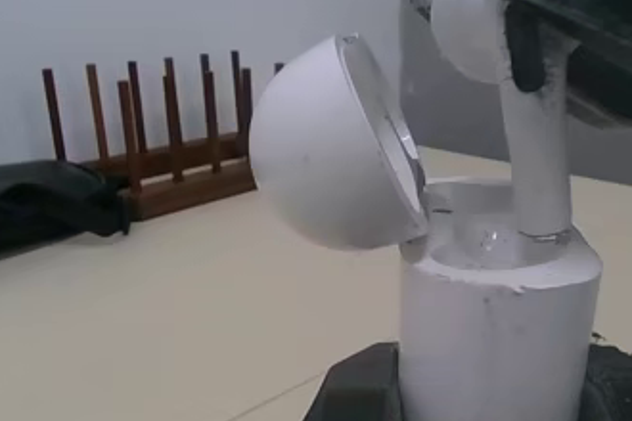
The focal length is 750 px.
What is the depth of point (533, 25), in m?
0.064
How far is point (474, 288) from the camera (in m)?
0.072
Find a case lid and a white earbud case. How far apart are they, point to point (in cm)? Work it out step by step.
Case lid: pixel (332, 142), depth ≈ 6.9 cm
White earbud case: pixel (498, 356), depth ≈ 7.3 cm
Gap in the image plane ≈ 2.6 cm
Depth gap = 7.3 - 6.9 = 0.4 cm
Distance = √(gap in the image plane² + depth gap²) = √(2.6² + 0.4²) = 2.6 cm
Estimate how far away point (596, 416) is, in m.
0.075
